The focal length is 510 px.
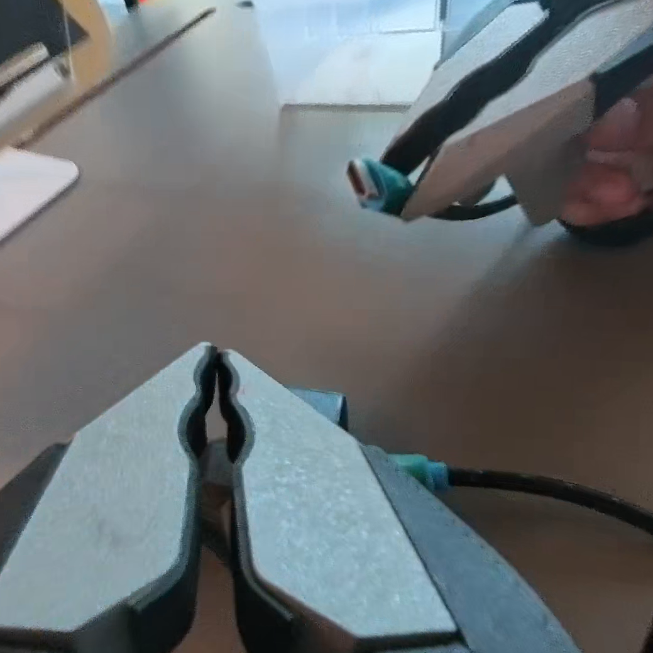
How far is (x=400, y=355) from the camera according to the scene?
26.2 centimetres

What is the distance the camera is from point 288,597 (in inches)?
2.53

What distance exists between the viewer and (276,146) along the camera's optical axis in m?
0.422

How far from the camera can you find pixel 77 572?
0.061 meters

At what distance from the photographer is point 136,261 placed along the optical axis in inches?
13.47

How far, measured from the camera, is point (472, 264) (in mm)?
303

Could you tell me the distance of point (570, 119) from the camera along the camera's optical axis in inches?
7.83

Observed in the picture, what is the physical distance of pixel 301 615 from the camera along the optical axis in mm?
63

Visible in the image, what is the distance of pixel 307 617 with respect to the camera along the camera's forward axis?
2.45 inches

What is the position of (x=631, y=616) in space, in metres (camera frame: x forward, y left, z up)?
(0.177, -0.095, -0.096)
